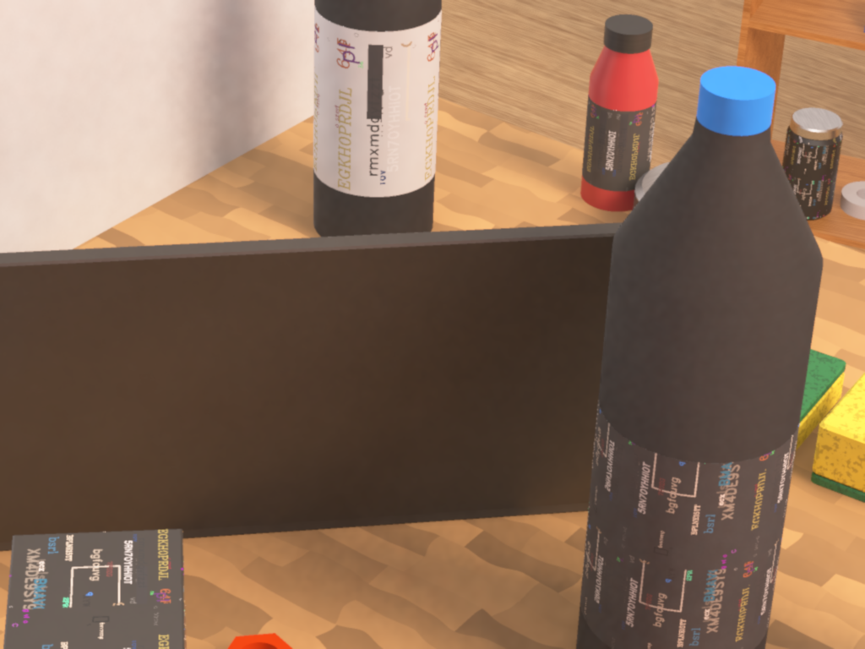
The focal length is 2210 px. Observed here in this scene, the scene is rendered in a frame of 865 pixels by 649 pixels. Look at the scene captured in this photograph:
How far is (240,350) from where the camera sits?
101.2 cm

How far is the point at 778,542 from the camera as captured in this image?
0.984 metres

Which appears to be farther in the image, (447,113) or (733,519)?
(447,113)

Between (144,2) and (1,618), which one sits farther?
(144,2)

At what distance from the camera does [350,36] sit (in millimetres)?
1291

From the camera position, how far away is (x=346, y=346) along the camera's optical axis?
40.18 inches

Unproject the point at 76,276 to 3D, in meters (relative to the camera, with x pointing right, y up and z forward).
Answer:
(-0.154, 0.021, 0.958)

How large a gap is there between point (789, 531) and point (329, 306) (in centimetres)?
29.8

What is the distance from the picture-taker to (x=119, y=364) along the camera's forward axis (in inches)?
39.69

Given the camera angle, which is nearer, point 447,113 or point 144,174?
point 144,174

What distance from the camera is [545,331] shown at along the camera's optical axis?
3.386 ft

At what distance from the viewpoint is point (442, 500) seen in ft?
3.700

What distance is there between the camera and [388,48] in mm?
1292

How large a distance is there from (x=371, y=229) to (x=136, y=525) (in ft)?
1.037

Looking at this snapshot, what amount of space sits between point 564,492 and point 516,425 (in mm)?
68

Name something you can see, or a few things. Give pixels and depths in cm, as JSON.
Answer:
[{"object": "bottle", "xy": [700, 388], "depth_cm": 91.1}]

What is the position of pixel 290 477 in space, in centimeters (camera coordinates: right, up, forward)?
(-7.1, -7.6, 109.4)

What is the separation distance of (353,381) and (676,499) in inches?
7.04
